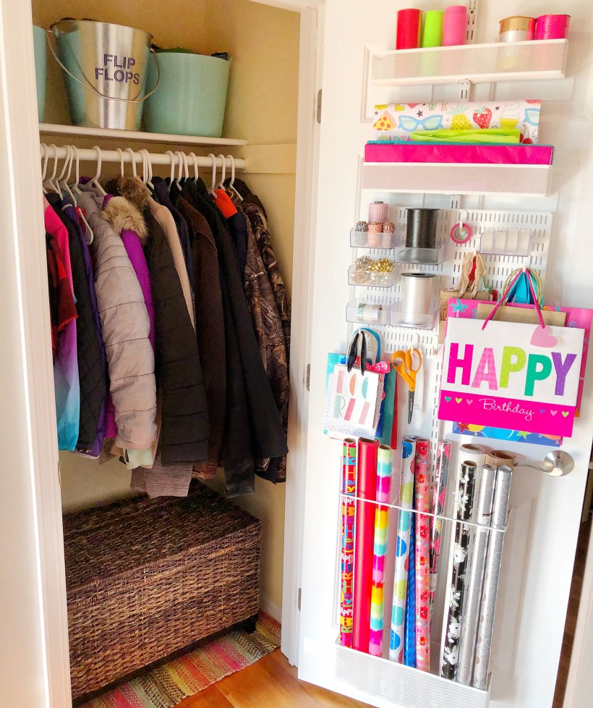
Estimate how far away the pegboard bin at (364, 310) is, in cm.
178.0
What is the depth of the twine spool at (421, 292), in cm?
167.3
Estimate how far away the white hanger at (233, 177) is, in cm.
222.9
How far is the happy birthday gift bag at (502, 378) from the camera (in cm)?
156.6
